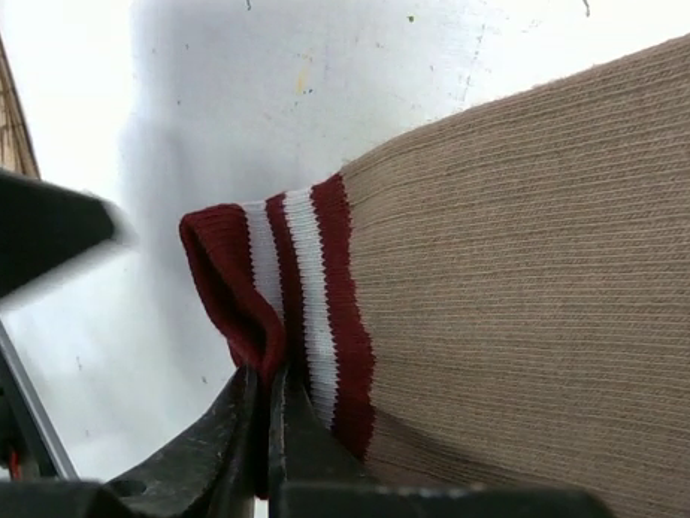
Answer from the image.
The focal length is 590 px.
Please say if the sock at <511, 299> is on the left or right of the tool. Right, I think.
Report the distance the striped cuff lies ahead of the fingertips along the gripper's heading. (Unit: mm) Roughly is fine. 20 millimeters from the fingertips.
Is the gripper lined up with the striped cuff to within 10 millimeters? No.
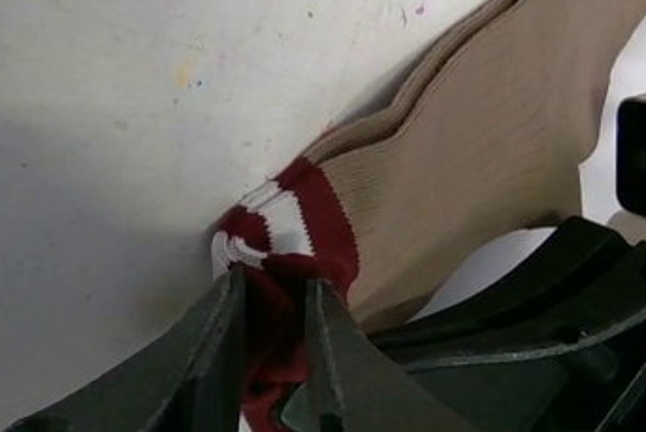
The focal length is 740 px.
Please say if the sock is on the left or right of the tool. Right, I think.
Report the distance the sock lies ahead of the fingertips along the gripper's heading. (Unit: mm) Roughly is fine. 74 millimeters from the fingertips.
